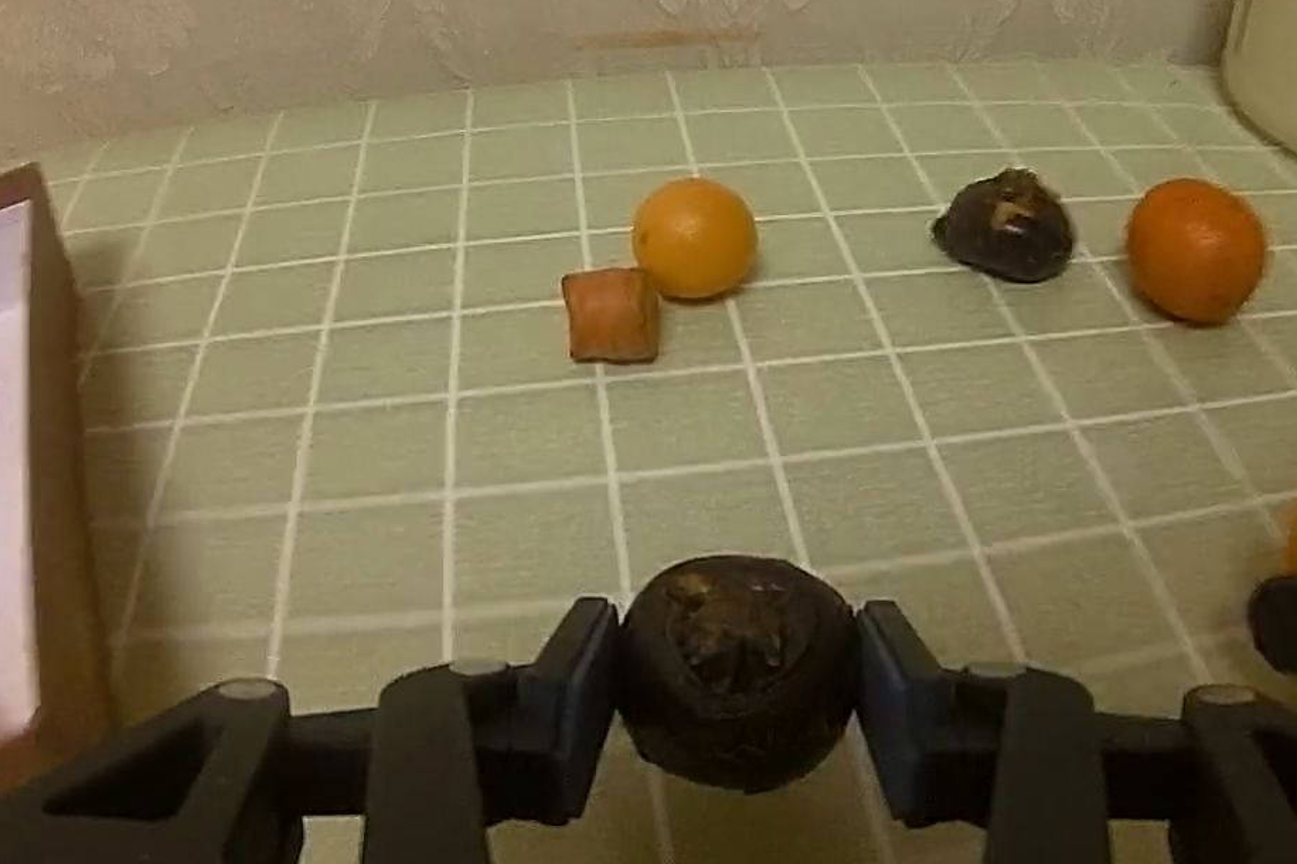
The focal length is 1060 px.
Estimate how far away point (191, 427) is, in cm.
24.7
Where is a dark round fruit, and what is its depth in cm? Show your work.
Position in the image: (738, 656)
Edges: (738, 555), (738, 789)
Size in the image = 789 − 555 = 234 px
Physical size ≈ 3.2 cm
Depth = focal length × physical size ÷ size in the image = 1060 × 3.2 ÷ 234 = 14.5 cm
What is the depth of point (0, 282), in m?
0.27
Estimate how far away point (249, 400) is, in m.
0.26
